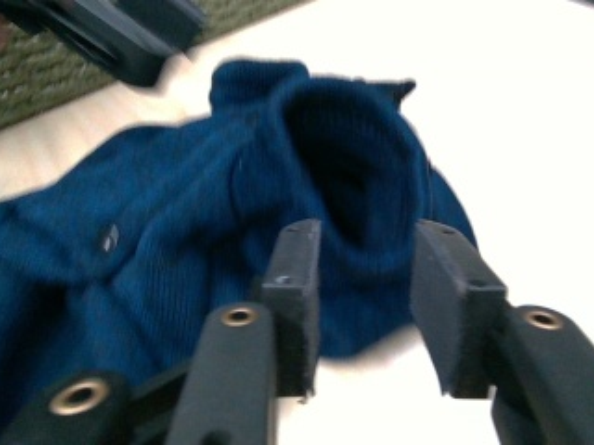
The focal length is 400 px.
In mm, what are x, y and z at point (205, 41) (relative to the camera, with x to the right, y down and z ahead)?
(-81, -162, 366)

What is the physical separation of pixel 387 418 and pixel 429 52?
0.283 meters

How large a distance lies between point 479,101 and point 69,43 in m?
0.252

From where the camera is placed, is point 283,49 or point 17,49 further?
point 283,49

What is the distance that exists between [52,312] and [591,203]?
0.944 feet

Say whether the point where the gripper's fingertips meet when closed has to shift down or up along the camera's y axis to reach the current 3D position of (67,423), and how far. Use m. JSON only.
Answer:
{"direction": "down", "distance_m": 0.019}

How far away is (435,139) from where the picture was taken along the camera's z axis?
26.2cm

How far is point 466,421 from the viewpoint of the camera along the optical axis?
0.529ft

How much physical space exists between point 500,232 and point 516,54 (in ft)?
0.613

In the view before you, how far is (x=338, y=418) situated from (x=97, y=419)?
0.136 m

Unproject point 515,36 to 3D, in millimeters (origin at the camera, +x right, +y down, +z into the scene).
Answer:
(187, -160, 331)

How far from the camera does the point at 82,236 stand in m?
0.193

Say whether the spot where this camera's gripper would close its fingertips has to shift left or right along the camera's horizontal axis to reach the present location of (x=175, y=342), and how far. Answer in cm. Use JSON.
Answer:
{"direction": "left", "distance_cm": 6.4}

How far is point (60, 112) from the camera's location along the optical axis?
0.323 metres

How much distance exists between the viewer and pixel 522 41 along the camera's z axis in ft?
1.065

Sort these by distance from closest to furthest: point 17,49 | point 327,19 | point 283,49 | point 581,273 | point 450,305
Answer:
1. point 450,305
2. point 581,273
3. point 17,49
4. point 283,49
5. point 327,19

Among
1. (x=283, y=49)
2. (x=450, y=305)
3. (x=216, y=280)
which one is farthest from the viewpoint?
(x=283, y=49)

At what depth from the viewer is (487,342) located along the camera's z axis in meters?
0.068

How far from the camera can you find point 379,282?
0.151m

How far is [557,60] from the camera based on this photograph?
0.305 meters

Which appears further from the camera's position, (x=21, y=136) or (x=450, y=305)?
(x=21, y=136)

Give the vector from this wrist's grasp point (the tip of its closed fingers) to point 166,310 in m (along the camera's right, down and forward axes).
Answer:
(-0.068, 0.028, 0.052)

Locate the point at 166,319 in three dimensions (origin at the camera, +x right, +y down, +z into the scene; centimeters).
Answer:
(-5.1, 3.8, 16.2)

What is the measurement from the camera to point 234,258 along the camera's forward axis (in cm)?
17.6

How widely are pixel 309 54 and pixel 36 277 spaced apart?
25.6cm

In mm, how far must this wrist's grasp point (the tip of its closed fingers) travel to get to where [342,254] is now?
33

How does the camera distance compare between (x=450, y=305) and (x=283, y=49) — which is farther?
(x=283, y=49)
